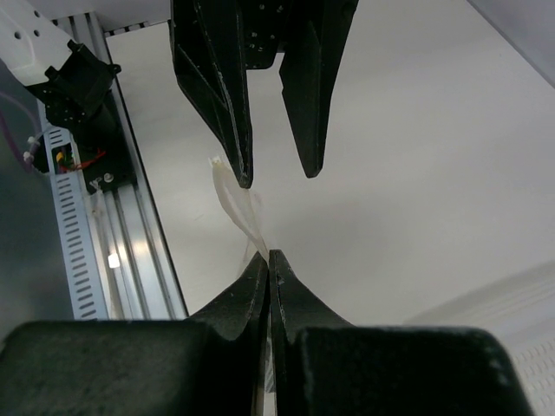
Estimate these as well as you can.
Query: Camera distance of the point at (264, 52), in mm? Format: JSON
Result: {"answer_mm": 197}
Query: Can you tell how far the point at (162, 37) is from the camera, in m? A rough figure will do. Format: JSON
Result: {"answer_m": 0.63}
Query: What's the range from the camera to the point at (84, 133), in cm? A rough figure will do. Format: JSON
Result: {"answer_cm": 47}
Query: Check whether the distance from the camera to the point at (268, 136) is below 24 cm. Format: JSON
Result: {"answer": false}
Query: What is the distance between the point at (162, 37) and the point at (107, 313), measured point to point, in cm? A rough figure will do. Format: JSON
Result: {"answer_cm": 50}
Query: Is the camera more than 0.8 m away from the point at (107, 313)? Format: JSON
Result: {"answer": false}
